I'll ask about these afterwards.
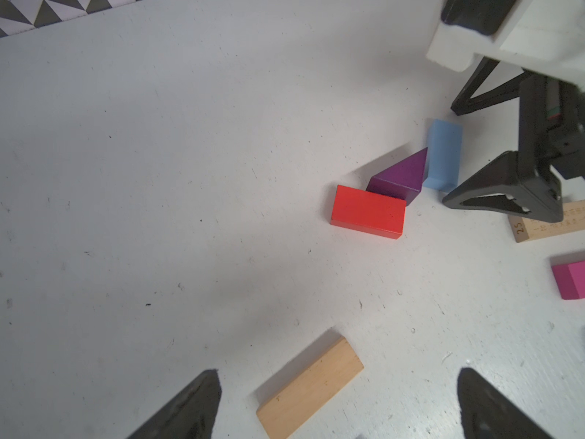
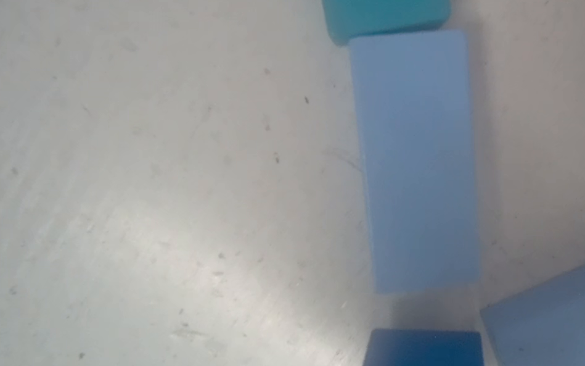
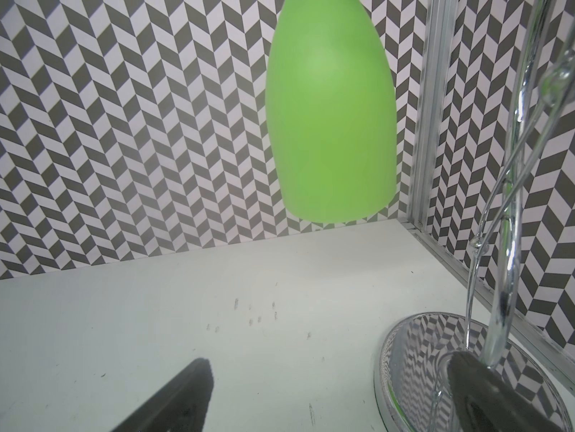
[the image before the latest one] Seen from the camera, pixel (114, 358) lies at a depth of 12.9 cm.
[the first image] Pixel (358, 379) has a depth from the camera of 17.3 cm.
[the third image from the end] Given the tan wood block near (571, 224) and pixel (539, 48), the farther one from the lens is the tan wood block near (571, 224).
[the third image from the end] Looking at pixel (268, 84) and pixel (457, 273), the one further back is pixel (268, 84).
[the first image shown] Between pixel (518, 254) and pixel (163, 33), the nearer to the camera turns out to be pixel (518, 254).
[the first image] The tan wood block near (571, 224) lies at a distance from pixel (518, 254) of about 5.8 cm.
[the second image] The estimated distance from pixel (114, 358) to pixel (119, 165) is 5.1 cm.
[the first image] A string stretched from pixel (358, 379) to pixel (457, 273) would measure 11.4 cm.
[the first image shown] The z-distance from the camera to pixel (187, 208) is 21.7 cm.
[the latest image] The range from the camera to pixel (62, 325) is 33.3 cm.
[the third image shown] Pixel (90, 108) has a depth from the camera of 39.9 cm.
